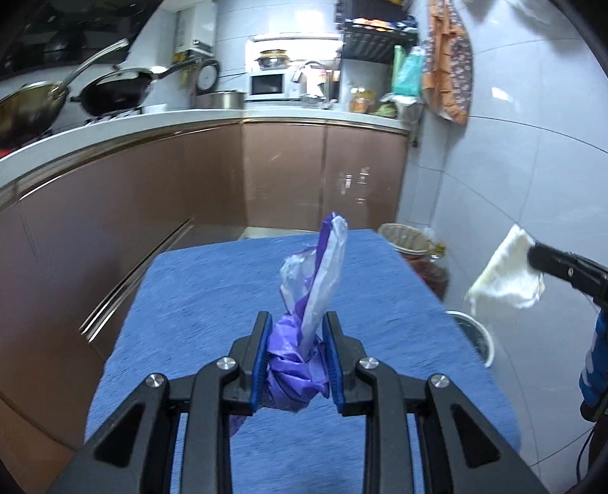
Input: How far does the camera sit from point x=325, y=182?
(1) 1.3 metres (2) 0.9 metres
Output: (1)
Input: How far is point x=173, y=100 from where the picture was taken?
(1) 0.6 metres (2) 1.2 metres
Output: (2)
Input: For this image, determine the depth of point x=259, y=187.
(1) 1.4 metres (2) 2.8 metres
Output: (1)
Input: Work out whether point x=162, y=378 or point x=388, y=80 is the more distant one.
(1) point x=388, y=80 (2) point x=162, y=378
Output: (1)
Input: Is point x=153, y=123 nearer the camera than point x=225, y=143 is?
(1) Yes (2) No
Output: (1)
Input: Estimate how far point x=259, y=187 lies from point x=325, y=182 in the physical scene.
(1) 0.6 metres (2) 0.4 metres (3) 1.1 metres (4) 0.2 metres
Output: (2)
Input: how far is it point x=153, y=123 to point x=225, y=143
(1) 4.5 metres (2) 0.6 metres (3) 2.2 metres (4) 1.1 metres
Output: (2)
